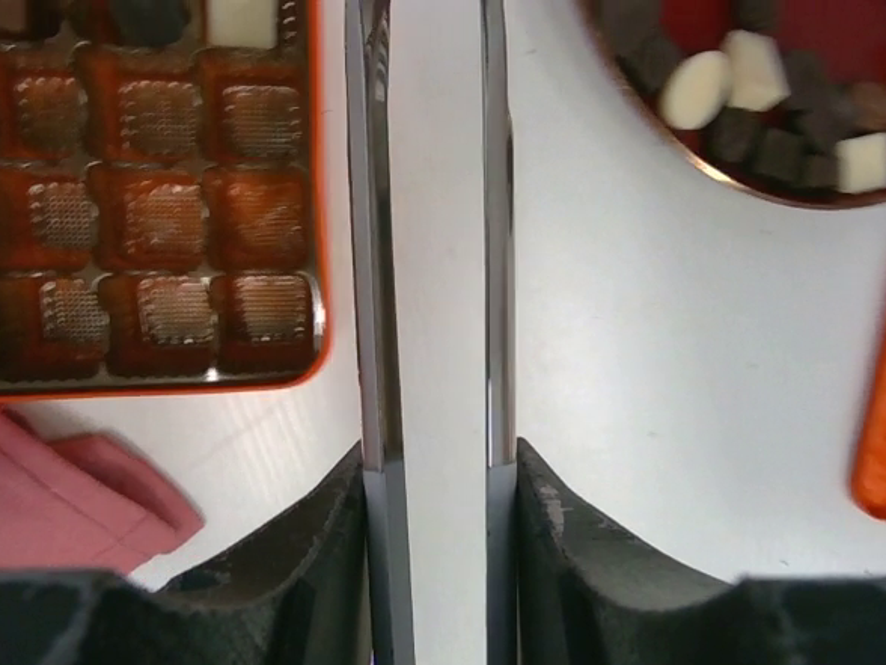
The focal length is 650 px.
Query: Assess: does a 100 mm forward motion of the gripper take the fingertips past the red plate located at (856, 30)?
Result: Nope
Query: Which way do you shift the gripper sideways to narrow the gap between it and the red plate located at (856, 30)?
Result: Right
